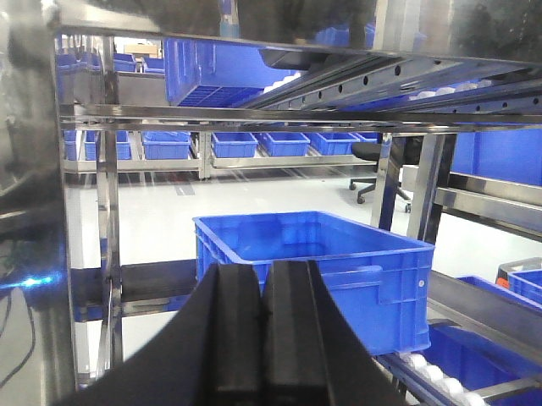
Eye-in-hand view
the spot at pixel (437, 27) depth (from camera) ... 0.24 m
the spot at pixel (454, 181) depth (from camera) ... 1.11 m
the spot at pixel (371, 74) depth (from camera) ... 0.41 m
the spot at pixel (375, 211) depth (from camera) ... 1.05 m
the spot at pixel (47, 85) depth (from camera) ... 0.12 m
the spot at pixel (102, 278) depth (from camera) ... 0.91 m
